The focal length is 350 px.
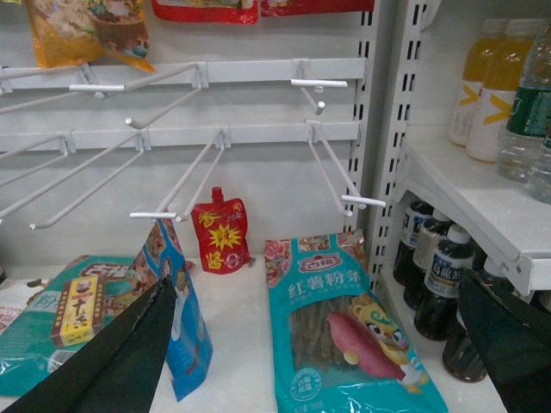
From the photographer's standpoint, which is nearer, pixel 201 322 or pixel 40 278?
pixel 201 322

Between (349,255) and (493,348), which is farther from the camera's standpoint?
(349,255)

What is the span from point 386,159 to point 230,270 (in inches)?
14.21

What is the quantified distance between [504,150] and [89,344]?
0.510 metres

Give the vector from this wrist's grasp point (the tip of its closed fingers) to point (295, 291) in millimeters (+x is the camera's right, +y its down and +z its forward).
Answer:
(14, 105, 476)

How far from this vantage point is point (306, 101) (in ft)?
1.870

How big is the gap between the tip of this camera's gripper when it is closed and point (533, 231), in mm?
342

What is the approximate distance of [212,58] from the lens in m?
0.523

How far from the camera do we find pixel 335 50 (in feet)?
1.756

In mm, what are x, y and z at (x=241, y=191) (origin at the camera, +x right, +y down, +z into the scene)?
(-76, -44, 645)

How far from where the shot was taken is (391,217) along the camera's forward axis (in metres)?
0.697

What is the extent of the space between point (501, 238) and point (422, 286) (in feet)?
0.930

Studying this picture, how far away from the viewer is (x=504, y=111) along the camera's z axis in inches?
17.76

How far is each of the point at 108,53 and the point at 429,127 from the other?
52.1 cm

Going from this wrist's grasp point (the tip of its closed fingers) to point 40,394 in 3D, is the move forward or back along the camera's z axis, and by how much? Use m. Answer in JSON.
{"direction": "back", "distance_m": 0.040}

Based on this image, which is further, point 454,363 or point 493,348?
point 454,363

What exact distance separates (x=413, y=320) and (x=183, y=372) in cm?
41.4

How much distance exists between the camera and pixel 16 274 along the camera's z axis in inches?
26.67

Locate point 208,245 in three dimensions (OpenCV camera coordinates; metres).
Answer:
(-0.134, 0.056, 0.635)

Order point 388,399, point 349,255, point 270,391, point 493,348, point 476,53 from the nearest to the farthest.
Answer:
1. point 493,348
2. point 388,399
3. point 270,391
4. point 476,53
5. point 349,255

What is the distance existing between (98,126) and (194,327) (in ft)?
1.197

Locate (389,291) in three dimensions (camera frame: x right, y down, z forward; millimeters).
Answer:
(219, 156, 704)

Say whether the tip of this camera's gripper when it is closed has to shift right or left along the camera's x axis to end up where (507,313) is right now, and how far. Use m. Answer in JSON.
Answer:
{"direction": "right", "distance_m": 0.044}

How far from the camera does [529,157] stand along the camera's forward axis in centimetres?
41.7

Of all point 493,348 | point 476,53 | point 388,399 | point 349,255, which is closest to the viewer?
point 493,348

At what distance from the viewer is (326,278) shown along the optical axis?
0.581 meters

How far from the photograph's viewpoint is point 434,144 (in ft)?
1.879
